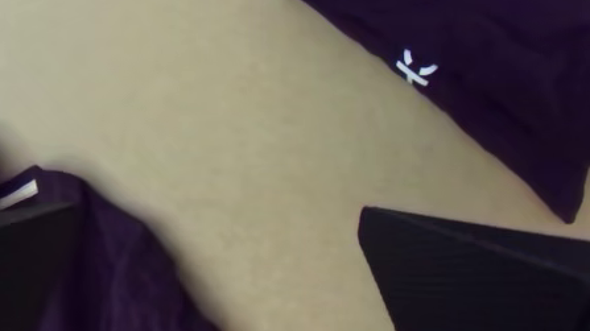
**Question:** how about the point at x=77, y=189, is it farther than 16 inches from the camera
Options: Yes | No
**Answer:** No

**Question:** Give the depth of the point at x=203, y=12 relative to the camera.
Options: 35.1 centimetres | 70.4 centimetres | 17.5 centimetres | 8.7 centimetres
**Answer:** 35.1 centimetres

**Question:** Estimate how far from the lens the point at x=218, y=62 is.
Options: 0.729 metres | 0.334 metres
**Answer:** 0.334 metres

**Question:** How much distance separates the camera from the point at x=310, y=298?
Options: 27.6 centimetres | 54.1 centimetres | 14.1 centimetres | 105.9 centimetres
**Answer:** 27.6 centimetres

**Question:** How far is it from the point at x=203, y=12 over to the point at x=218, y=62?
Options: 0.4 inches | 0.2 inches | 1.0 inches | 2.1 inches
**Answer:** 2.1 inches

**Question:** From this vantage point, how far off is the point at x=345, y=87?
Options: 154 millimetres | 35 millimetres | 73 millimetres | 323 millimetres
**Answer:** 323 millimetres

